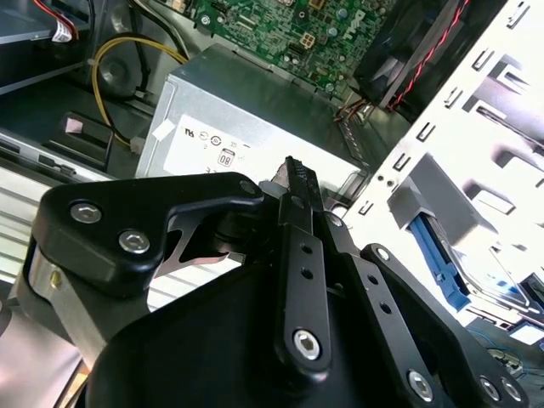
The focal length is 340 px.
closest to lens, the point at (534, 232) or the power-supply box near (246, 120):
the power-supply box near (246, 120)
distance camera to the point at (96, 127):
0.219 meters
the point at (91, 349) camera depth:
0.066 meters
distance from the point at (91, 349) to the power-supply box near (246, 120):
0.163 meters
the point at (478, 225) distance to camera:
0.256 meters
